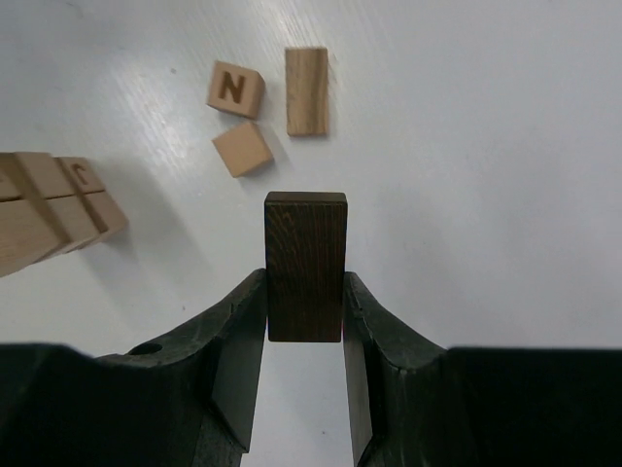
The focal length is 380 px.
<question>Based on this photo, what's the distance between the dark-looking rectangular wood block seen at (305, 265) and the plain cube seen at (242, 149)? [cm]</question>
<answer>14.6 cm</answer>
<question>Determine whether the dark-looking rectangular wood block seen at (305, 265) is positioned at a distance of less than 8 cm from the camera. Write 1 for yes and 0 for no.</question>
<answer>0</answer>
<question>Determine whether pixel (264, 174) is positioned at a distance of less than 20 cm from the camera. Write 1 for yes and 0 for no.</question>
<answer>0</answer>
<question>I'd like the distance from the camera to the plain cube seen at (242, 149). [cm]</question>
<answer>26.3 cm</answer>
<question>What distance separates pixel (256, 107) from pixel (381, 270)? [cm]</question>
<answer>15.8 cm</answer>
<question>Depth reading at pixel (46, 200)? [cm]</question>
<answer>22.2 cm</answer>
<question>At what distance from the camera does pixel (344, 442) appear? [cm]</question>
<answer>33.8 cm</answer>
